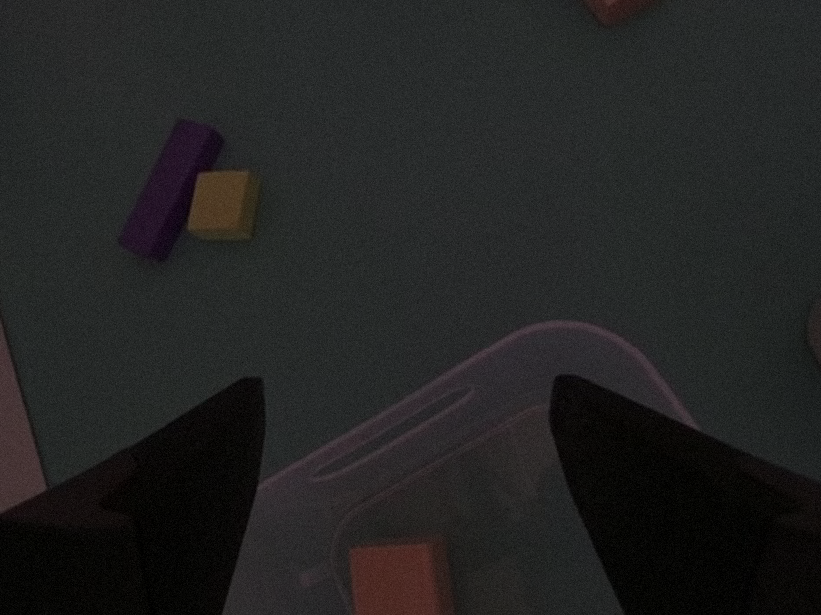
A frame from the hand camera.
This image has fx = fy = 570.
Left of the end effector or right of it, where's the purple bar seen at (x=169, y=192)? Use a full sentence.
From the hand's current position, the purple bar seen at (x=169, y=192) is to the left.

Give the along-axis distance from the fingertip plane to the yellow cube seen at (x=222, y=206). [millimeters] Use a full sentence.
The approach-axis offset between the TCP and the yellow cube seen at (x=222, y=206) is 186 millimeters.

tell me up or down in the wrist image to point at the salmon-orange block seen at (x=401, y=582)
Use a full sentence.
In this camera frame, the fingers aim at the salmon-orange block seen at (x=401, y=582) once they move down.

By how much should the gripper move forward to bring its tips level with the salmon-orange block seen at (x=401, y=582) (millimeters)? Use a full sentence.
The approach depth from the fingertips to the salmon-orange block seen at (x=401, y=582) is about 49 millimeters.

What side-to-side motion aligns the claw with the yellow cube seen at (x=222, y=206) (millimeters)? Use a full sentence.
The left/right gap between the gripper fingers and the yellow cube seen at (x=222, y=206) measures 74 millimeters to the left.

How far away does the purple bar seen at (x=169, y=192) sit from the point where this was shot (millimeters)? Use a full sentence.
The purple bar seen at (x=169, y=192) has a depth from the camera of 296 millimeters.

